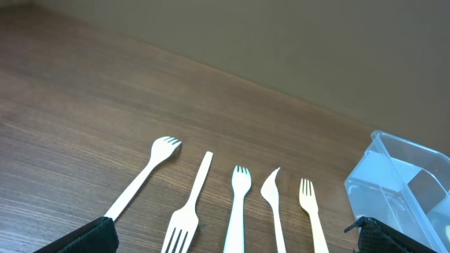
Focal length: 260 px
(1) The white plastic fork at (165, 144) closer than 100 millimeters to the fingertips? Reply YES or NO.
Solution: NO
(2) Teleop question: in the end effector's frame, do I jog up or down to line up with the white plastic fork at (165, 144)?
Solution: down
